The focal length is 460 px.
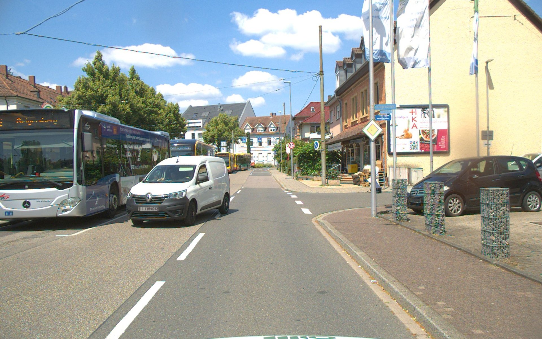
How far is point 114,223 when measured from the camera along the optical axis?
12.4 m

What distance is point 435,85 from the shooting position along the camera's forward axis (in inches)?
1093

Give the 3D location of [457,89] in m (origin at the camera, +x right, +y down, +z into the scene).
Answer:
(11.14, -4.51, 27.85)

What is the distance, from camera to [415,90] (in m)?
27.7

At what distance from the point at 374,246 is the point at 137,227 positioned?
627 cm

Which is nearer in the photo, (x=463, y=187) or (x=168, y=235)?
(x=168, y=235)

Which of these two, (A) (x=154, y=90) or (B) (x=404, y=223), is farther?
(A) (x=154, y=90)

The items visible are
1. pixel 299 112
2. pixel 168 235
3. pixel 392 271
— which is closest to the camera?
pixel 392 271

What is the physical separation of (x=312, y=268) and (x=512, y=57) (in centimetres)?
2652

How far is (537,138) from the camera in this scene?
2819cm

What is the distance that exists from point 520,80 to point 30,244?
28.3 m

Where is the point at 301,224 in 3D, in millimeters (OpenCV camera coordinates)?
(692, 1460, 12109)

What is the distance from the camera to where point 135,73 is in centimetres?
6666

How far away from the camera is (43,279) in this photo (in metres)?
6.25

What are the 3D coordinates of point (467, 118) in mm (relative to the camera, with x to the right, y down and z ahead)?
(11779, -2823, 27902)

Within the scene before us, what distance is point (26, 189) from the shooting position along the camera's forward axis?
443 inches

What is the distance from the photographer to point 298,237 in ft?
32.7

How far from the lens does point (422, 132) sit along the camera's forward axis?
27672 millimetres

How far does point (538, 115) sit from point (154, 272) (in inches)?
1119

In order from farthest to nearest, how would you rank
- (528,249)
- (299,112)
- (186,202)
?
1. (299,112)
2. (186,202)
3. (528,249)

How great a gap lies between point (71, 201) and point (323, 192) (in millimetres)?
15873

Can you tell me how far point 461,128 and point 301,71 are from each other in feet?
33.8

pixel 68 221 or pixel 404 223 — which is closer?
pixel 404 223
